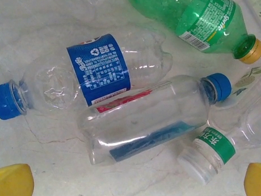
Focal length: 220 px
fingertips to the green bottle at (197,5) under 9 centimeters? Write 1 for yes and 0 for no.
0
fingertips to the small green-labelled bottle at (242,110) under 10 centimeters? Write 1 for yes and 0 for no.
0
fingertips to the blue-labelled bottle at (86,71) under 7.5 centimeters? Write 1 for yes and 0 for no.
0
